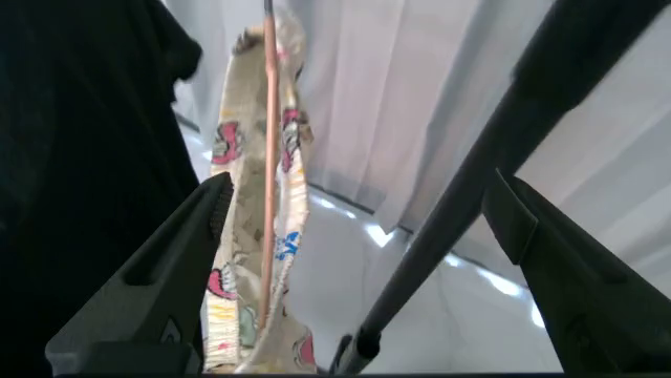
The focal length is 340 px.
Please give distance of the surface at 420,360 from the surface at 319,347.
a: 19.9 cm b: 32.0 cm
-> b: 32.0 cm
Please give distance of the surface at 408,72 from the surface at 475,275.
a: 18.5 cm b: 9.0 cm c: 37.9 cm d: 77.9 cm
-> d: 77.9 cm
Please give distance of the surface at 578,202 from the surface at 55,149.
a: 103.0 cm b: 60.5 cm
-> a: 103.0 cm
